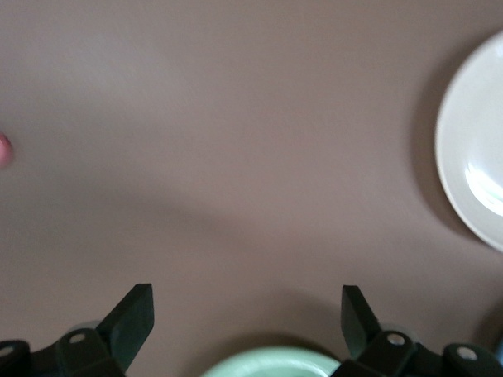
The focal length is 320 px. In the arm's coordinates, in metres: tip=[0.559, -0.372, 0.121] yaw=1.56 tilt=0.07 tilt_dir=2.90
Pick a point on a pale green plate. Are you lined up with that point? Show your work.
Pale green plate: pixel (270, 360)
Going straight down, the gripper lands at: (254, 247)
Gap right in the picture ≈ 0.012 m
Gap up in the picture ≈ -0.102 m
Picture right, in the arm's axes = (cos(yaw), sin(yaw)) = (cos(1.56), sin(1.56)) = (0.011, 1.000)
Picture up, in the arm's axes = (-sin(yaw), cos(yaw)) = (-1.000, 0.011)
Move = gap right · picture right + gap up · picture up = 0.012 · (0.011, 1.000) + (-0.102) · (-1.000, 0.011) = (0.102, 0.011) m
Goal = tip + move = (0.559, -0.372) + (0.102, 0.011) = (0.661, -0.361) m
Length of the move = √(0.102² + 0.011²) = 0.103 m
Lined up (within 0.02 m)? 0.103 ≥ 0.02, so no
